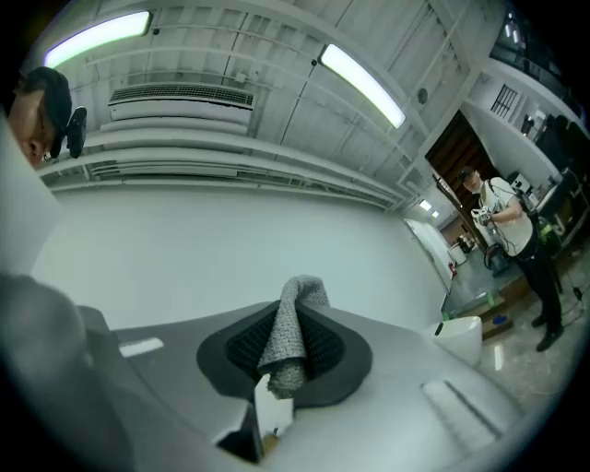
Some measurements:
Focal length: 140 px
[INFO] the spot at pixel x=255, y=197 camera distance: 135.8 centimetres
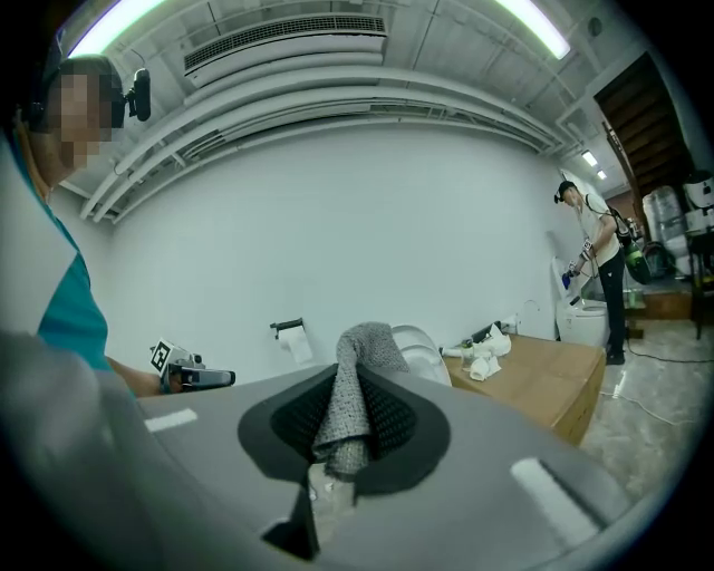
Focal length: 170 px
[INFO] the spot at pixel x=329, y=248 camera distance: 101.3 centimetres
